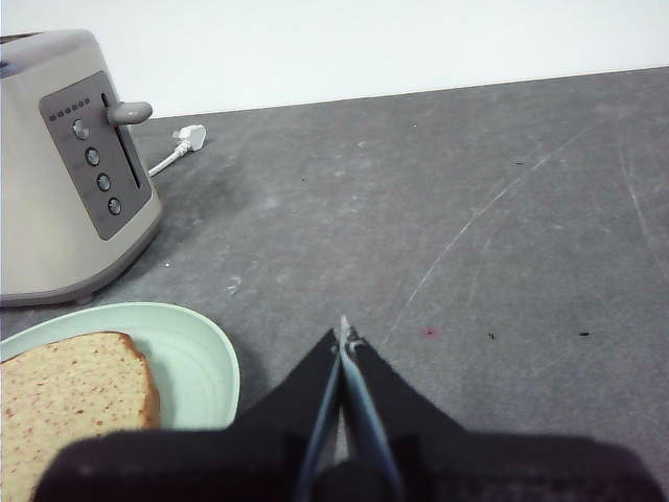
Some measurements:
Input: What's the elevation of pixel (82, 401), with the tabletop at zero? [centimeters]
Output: 2
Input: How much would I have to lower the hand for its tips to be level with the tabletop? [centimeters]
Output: 12
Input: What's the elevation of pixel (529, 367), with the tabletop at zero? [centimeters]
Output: 0
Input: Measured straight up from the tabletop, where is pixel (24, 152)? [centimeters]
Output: 13
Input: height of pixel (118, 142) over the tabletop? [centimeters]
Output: 10
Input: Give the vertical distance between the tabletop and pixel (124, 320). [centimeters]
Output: 2
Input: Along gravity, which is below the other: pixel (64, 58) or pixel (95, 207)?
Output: pixel (95, 207)
